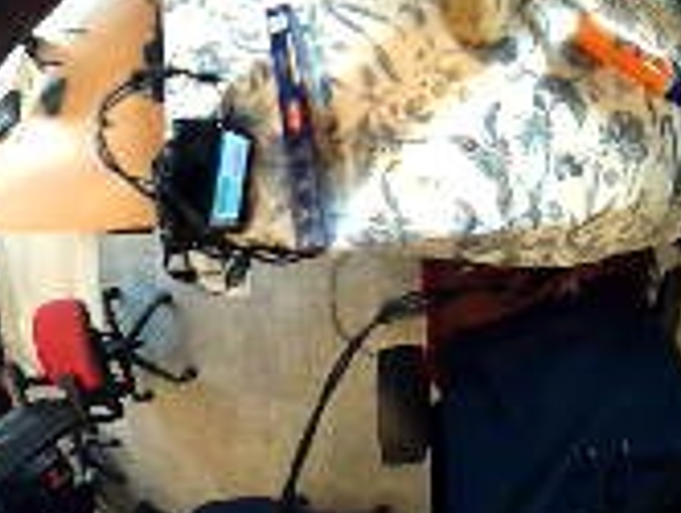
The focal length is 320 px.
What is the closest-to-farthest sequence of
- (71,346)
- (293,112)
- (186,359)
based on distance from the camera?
(293,112) < (71,346) < (186,359)

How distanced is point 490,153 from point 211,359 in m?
1.611

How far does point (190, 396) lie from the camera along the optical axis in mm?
1674

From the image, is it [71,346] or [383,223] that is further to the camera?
[71,346]

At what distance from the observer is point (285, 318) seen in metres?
1.427

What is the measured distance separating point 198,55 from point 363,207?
0.356m

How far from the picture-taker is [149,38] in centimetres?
45.7

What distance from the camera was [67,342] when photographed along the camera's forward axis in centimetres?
108.9

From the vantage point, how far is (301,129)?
31.8 cm

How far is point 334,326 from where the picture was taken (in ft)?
4.529

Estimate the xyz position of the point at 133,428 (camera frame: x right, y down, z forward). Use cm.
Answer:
(-138.6, 137.2, 192.2)

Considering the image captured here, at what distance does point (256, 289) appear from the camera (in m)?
1.432

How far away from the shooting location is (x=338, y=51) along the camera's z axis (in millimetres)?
373

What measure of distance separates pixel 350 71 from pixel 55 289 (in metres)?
2.591

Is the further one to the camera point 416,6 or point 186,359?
point 186,359

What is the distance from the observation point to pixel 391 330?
52.34 inches

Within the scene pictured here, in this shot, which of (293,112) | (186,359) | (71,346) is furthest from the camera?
(186,359)

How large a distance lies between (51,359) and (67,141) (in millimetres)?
1205

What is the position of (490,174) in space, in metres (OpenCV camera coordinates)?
(0.182, -0.088, 0.368)

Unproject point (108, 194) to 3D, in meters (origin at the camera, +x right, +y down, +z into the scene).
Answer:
(-0.478, -0.114, 0.543)

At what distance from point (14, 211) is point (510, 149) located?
131.7 cm

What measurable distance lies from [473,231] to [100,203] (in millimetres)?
695

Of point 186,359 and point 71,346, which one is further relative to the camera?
point 186,359
